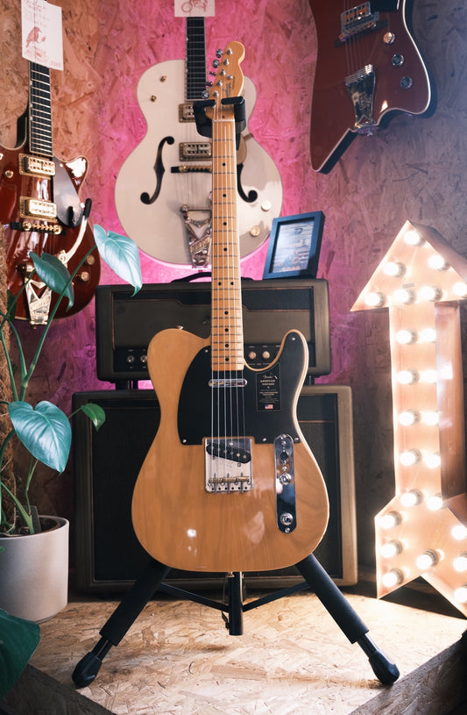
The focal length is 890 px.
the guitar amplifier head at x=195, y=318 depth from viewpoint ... 2.0 m
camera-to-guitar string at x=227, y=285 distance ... 1.7 m
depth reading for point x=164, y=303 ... 2.0 m
